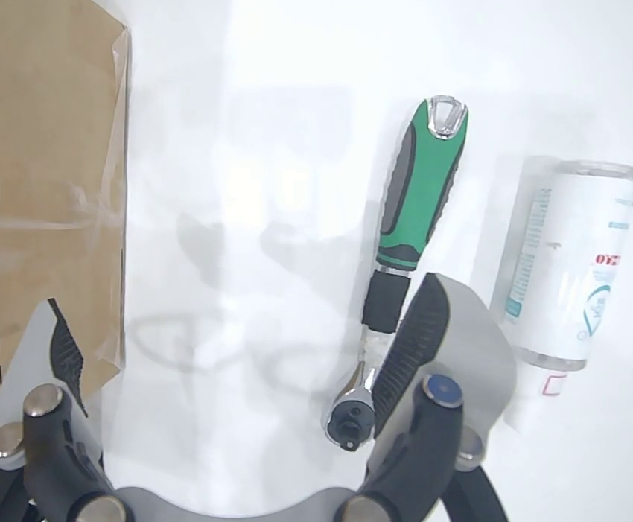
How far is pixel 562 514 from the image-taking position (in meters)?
0.241

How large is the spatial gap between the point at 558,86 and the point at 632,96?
3.6 centimetres

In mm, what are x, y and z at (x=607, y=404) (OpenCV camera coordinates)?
(166, 83, 226)

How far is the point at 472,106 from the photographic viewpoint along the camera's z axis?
0.663 feet

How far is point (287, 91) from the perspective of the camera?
209mm

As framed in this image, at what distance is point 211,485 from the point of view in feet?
0.872

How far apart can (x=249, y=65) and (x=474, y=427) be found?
0.208 m

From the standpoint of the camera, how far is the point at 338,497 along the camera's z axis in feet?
0.206

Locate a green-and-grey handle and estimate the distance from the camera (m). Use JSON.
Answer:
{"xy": [418, 198], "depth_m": 0.192}

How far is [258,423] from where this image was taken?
252 millimetres

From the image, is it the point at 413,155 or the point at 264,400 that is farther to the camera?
the point at 264,400

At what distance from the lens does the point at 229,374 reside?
247 millimetres

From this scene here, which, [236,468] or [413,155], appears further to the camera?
[236,468]

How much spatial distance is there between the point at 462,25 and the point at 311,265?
15.3 centimetres

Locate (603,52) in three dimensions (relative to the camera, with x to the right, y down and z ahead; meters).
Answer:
(0.143, -0.103, 0.192)

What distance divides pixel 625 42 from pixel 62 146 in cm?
28.7

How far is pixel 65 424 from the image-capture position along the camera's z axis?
0.213ft

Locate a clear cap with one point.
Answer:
(602, 168)
